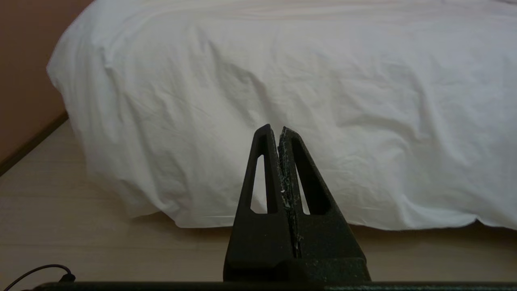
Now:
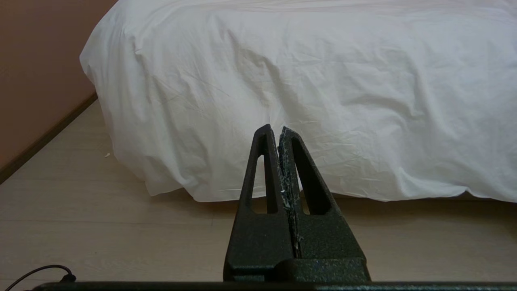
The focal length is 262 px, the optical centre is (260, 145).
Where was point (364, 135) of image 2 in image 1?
[362, 160]
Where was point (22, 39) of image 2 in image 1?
out of view
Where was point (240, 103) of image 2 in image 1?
[222, 123]
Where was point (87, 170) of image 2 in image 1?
[65, 185]
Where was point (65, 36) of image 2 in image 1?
[46, 41]
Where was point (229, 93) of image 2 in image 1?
[210, 113]
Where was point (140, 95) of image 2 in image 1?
[111, 114]
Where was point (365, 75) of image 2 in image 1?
[363, 93]
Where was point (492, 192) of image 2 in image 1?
[505, 220]
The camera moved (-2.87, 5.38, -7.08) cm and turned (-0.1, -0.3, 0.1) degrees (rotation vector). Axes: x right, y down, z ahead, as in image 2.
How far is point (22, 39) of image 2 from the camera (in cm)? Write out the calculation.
Match in image 1: out of view, so can't triangulate
Estimated depth: about 110.3 cm
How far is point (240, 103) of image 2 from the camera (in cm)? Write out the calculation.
Match in image 1: (222, 123)
Lens distortion: small
With the camera's turn undone = (222, 123) rotated by (0.1, 0.3, -0.1) degrees = (223, 123)
Disparity in y = 123 - 103 = 20 px
Pixels from centre = 123 - 145 = -22 px
Depth = (focal length * move down - pixels from centre * move ahead) / disparity = (262 * 5.38 - (-22) * (-7.08)) / 20 = (1409.56 - 155.76) / 20 = 1253.8 / 20 = 62.7 cm
